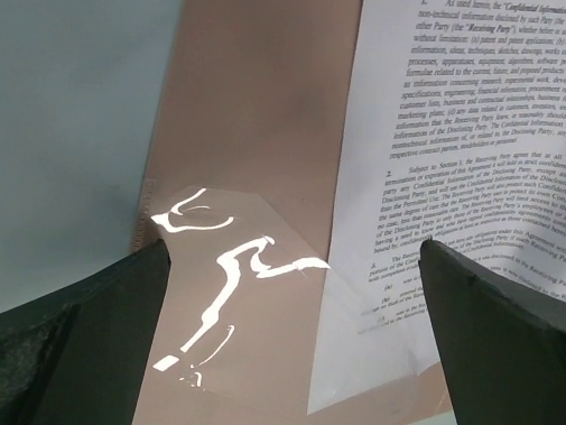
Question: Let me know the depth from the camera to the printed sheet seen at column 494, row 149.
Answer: That's 0.201 m.

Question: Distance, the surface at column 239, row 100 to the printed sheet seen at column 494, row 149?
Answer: 0.131 m

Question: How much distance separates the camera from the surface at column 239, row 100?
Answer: 0.136 m, roughly.

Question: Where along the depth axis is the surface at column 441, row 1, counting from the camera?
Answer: Looks like 0.152 m.

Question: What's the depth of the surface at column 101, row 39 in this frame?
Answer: The camera is 0.112 m from the surface at column 101, row 39.

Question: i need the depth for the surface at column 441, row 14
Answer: 0.154 m.

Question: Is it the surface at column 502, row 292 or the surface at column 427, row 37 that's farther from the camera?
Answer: It would be the surface at column 427, row 37.

